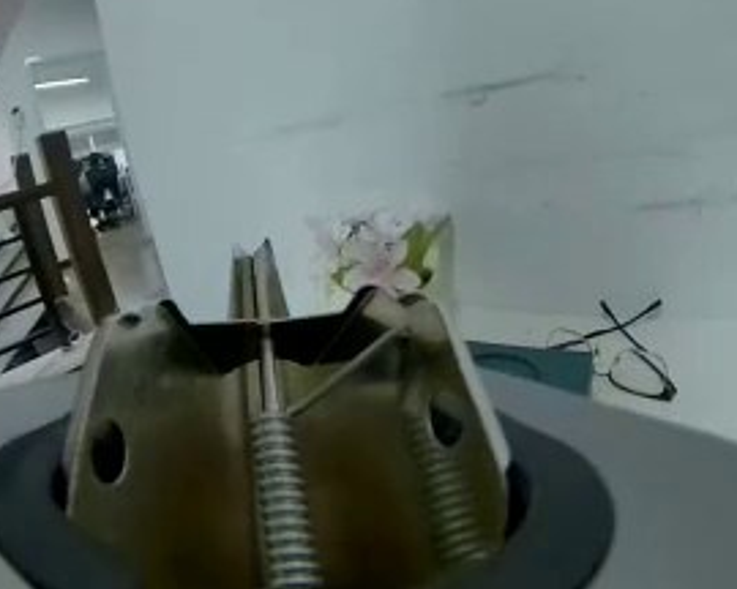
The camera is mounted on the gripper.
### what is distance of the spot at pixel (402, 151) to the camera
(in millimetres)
It's roughly 539 mm from the lens.

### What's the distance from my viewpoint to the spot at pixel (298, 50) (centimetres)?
Approximately 54.2 cm.

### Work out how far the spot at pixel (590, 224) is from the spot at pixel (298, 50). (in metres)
I get 0.475 m.

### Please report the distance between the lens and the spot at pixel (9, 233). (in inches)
Its depth is about 68.0 in.

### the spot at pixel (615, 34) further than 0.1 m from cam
Yes.

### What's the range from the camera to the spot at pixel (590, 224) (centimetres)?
Close to 45.4 cm.

